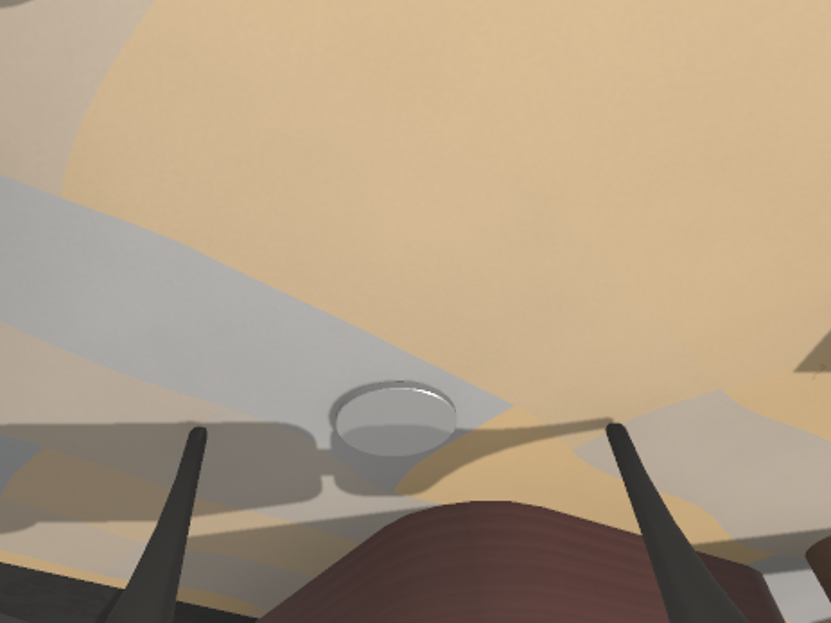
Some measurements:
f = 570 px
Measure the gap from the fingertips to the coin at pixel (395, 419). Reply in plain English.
The coin at pixel (395, 419) sits 5 millimetres from the gripper's fingertips.
